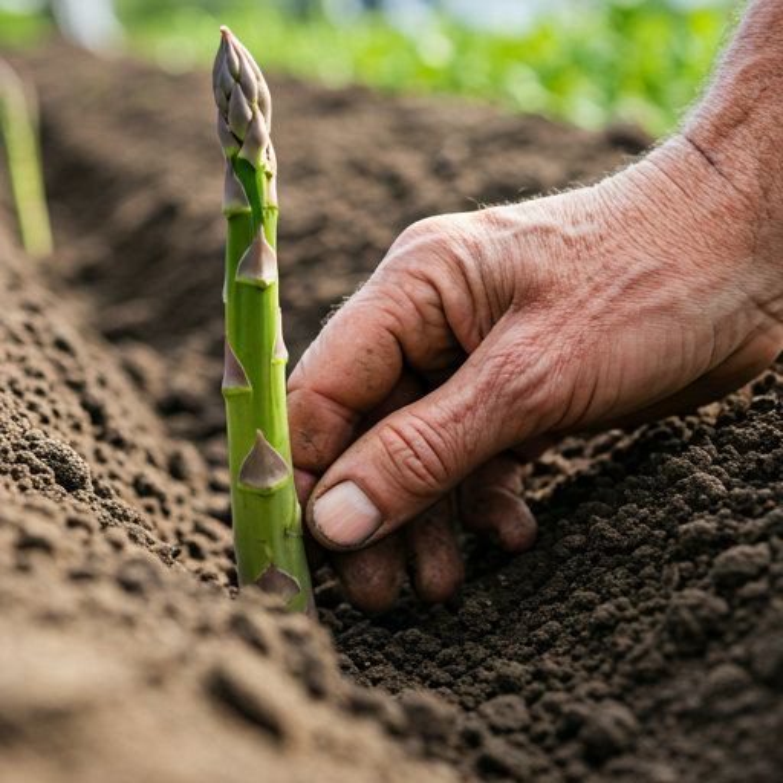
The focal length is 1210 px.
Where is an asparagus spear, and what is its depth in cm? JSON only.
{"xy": [254, 340], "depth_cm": 31.9}
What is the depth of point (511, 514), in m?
0.363
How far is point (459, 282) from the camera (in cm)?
35.2
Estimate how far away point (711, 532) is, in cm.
30.5
